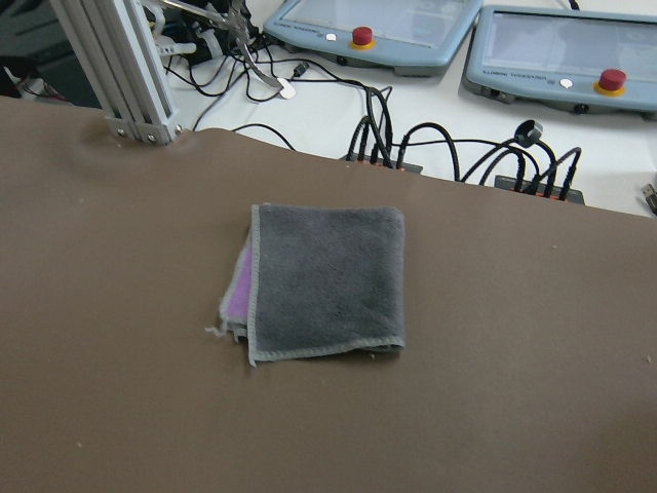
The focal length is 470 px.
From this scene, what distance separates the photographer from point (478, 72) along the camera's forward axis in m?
0.627

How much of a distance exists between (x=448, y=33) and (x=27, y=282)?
61.5 cm

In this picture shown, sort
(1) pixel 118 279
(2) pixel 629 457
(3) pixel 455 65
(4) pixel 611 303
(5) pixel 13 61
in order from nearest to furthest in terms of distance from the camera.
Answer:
1. (2) pixel 629 457
2. (4) pixel 611 303
3. (1) pixel 118 279
4. (5) pixel 13 61
5. (3) pixel 455 65

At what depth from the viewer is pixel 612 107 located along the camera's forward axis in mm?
572

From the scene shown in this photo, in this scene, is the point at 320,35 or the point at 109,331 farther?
the point at 320,35

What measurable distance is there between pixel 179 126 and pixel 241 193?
105 mm

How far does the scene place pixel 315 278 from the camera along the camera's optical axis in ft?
1.140

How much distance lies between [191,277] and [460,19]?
1.903 feet

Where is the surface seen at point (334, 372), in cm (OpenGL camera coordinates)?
(0.3, -8.4, -31.4)

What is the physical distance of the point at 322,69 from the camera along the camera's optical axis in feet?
2.297

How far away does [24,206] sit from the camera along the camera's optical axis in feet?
1.372

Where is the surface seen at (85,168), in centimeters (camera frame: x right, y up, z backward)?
(-22.8, 7.1, -44.3)

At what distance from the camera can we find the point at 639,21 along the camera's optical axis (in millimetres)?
676

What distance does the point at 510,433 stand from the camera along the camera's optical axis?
28.6 cm

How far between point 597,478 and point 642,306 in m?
0.128

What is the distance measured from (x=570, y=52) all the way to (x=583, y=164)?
192mm

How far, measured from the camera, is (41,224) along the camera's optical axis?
1.326 feet

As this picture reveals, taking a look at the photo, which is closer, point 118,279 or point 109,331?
point 109,331

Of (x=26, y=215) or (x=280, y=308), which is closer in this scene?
(x=280, y=308)

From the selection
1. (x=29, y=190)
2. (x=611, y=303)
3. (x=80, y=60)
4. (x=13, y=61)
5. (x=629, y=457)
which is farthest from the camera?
(x=13, y=61)

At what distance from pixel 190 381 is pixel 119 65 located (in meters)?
0.267

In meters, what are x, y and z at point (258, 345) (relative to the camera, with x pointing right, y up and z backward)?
(-0.048, -0.068, -0.321)

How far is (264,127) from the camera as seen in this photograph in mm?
630
